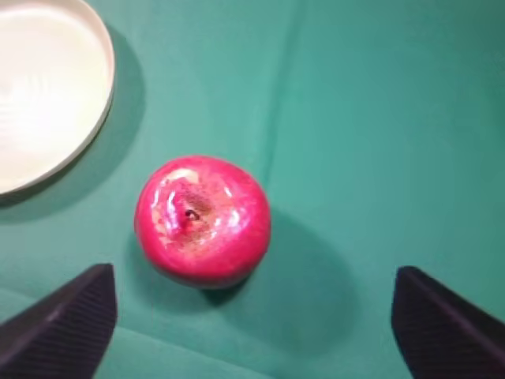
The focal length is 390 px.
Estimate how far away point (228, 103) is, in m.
0.302
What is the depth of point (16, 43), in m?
0.325
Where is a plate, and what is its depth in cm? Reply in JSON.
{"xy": [39, 88], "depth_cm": 31.1}
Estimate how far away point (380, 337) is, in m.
0.245
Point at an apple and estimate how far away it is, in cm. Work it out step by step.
Location: (203, 220)
Endpoints: (140, 196), (267, 247)
Size in pixels = √((267 - 140)² + (247 - 196)²) = 137 px
True size ≈ 7.5 cm
Depth = focal length · true size / size in pixels = 390 · 7.5 / 137 = 21.4 cm
